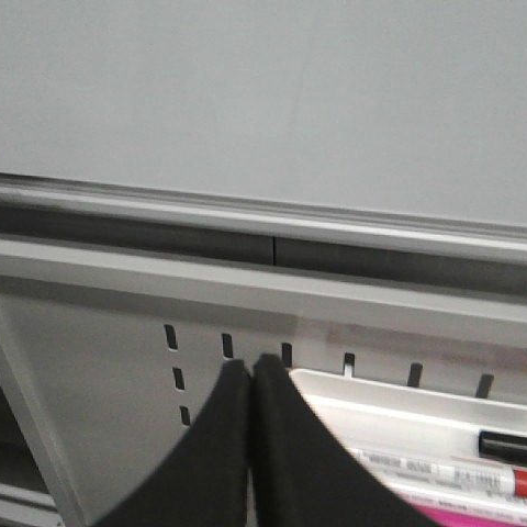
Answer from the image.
Question: How far above or below the gripper's pointing line is the marker seen at (463,474) in the wrist camera image?
1: down: 15.6 centimeters 2: up: 15.6 centimeters
Answer: 1

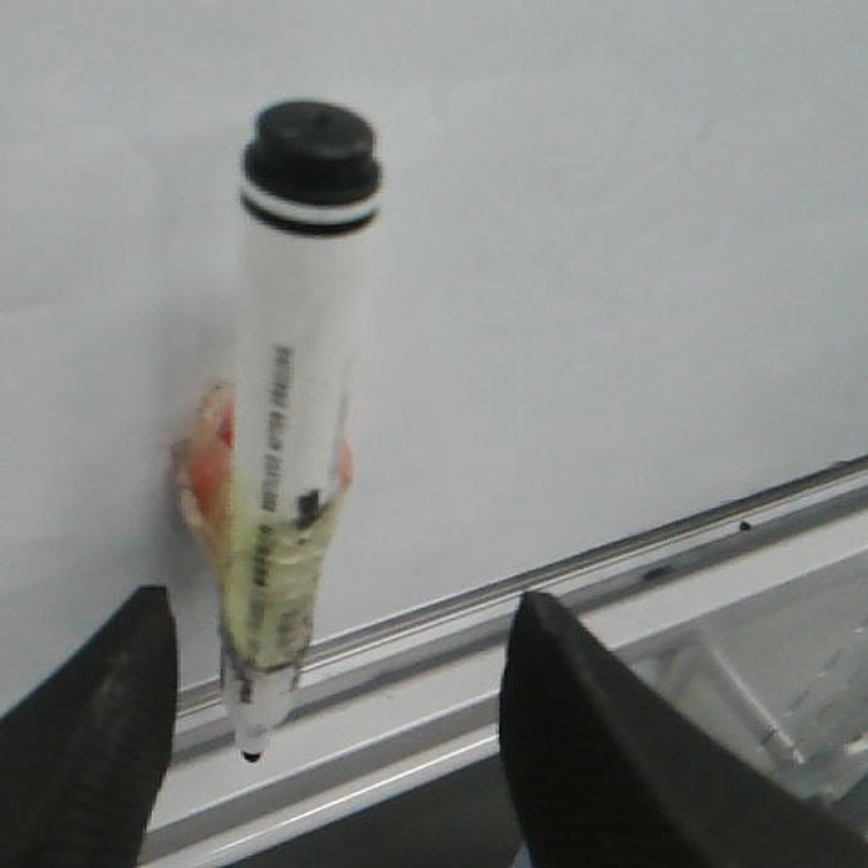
Question: How far above or below the gripper's pointing line is the white marker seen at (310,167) in the wrist camera image?
1: down: 6.1 centimeters 2: up: 6.1 centimeters
Answer: 2

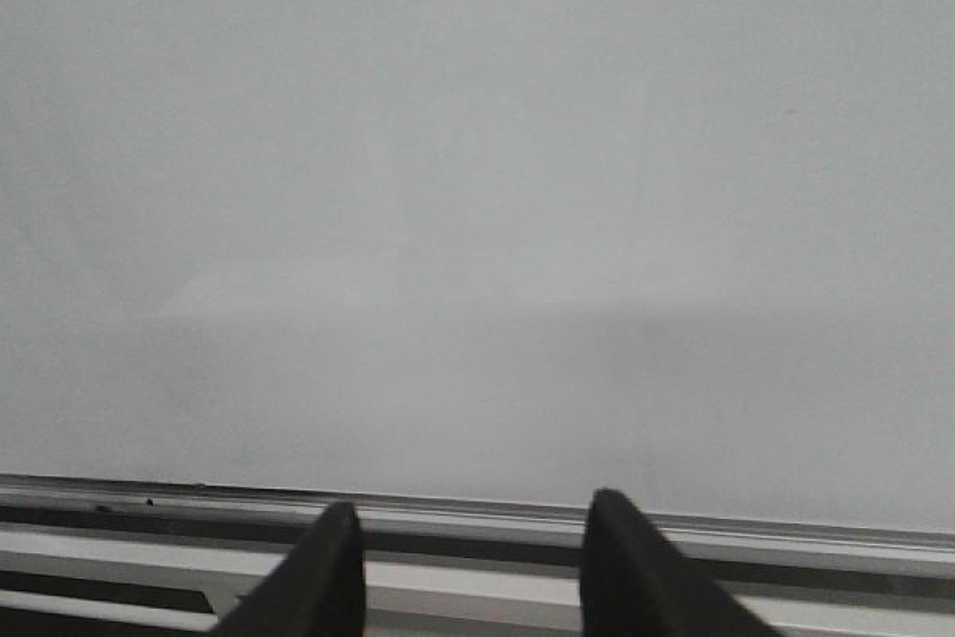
Question: How far above or below the gripper's pointing line is the blank whiteboard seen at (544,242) in the wrist camera image? (Unit: cm)
Answer: Up: 1.5 centimeters

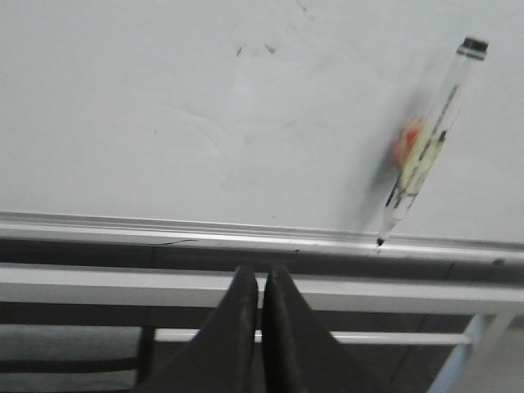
Question: How far above or below the gripper's pointing line is the blank whiteboard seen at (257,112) in the wrist camera image?
1: down: 2.4 centimeters 2: up: 2.4 centimeters
Answer: 2

